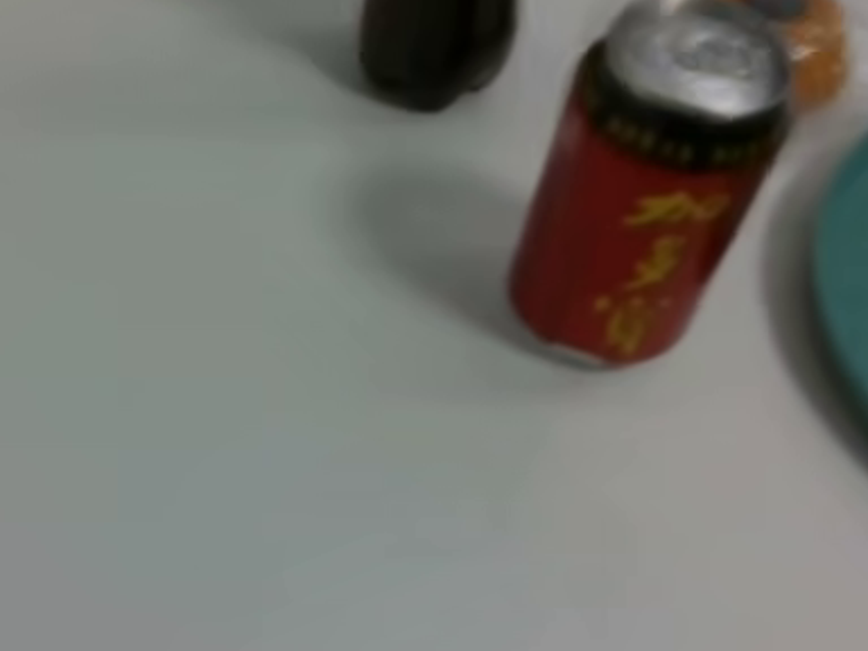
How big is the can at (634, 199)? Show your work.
True size ≈ 12.1 cm
Opposite edges: (561, 346), (732, 2)
Apparent size = √((732 - 561)² + (346 - 2)²) = 384 px
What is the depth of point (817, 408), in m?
0.468
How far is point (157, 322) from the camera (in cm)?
46.4
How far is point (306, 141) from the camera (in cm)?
52.4
